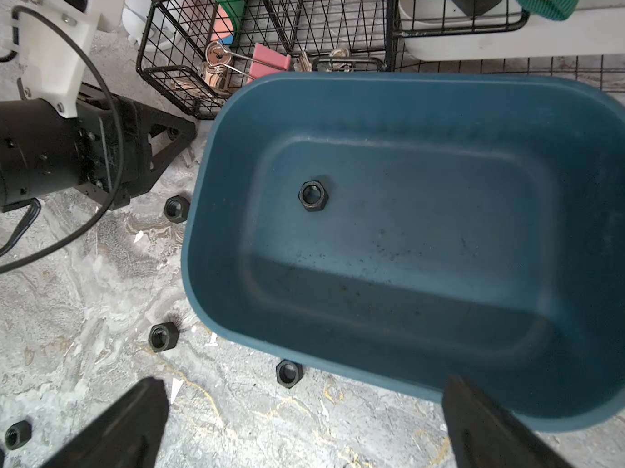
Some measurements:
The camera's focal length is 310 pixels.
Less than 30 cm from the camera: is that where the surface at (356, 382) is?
yes

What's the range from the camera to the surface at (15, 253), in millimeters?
Roughly 325 mm from the viewpoint.

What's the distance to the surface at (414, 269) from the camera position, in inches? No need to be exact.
Looks like 9 in.

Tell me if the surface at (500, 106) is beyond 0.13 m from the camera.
yes

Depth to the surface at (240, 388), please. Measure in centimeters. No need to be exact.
25 cm from the camera.

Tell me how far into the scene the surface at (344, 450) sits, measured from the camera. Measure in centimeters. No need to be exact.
About 22 cm.

